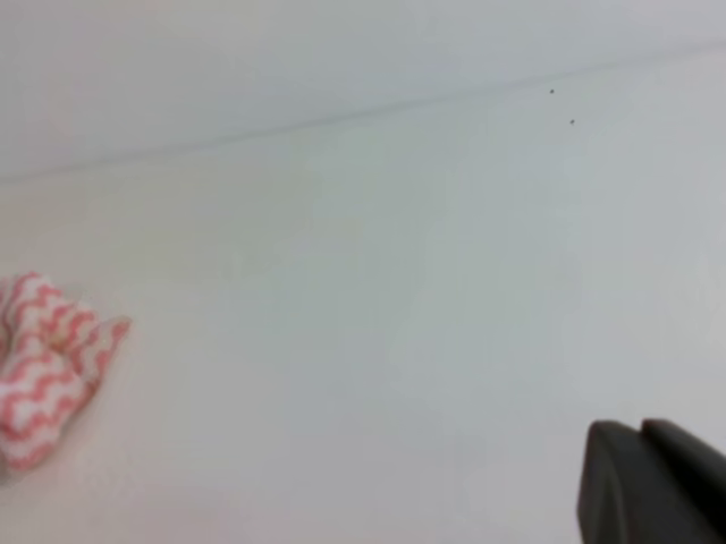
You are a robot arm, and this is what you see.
Seen from the camera, of the point at 647,20 and the point at 526,460 the further one is the point at 647,20.
The camera sees the point at 386,410 at a depth of 34 cm.
Between the point at 491,24 and the point at 144,406, the one that lies farther from the camera is the point at 491,24.
The depth of the point at 191,503 is 31 cm.
By my estimate, the point at 506,400 is 34 cm from the camera.
